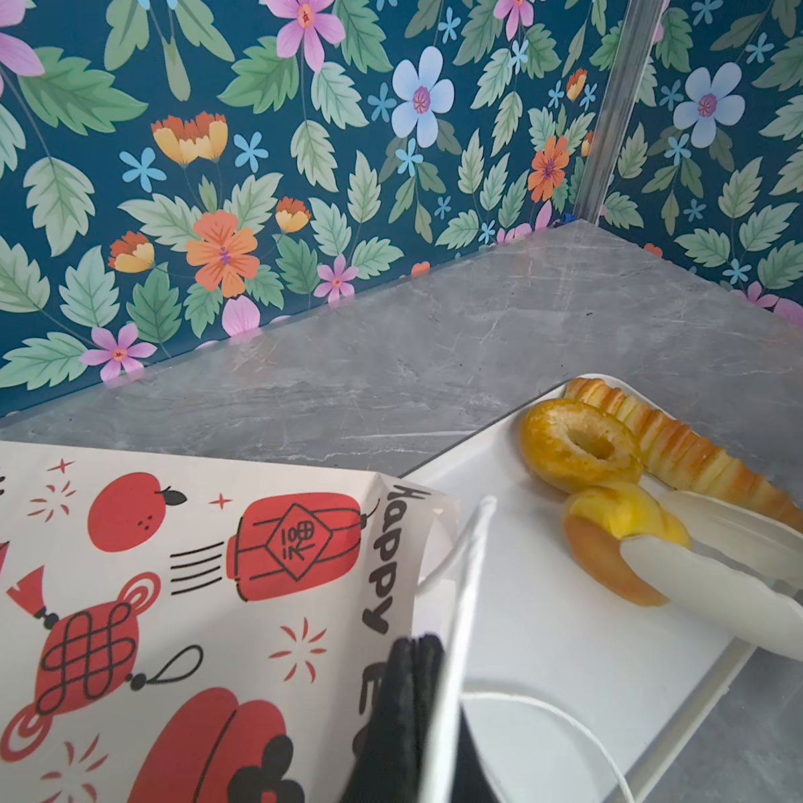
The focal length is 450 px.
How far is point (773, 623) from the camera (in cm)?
19.7
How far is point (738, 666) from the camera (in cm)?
27.3
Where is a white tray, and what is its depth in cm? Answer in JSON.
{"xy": [630, 667], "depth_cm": 27.4}
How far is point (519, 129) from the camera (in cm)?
60.2
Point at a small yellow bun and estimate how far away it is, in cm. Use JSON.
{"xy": [577, 447], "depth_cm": 34.7}
